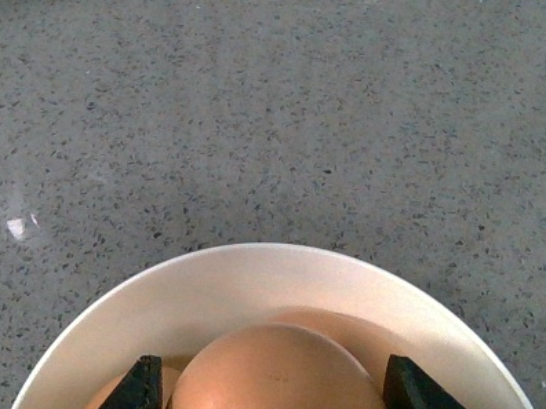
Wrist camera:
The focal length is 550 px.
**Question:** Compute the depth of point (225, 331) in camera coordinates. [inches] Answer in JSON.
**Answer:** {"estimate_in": 5.7}

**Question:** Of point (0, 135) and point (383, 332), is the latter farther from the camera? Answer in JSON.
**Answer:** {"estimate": false}

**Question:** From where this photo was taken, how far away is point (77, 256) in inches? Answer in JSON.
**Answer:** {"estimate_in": 7.6}

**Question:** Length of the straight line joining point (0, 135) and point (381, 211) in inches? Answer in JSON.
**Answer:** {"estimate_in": 6.4}

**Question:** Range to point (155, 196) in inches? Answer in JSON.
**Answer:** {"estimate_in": 8.4}

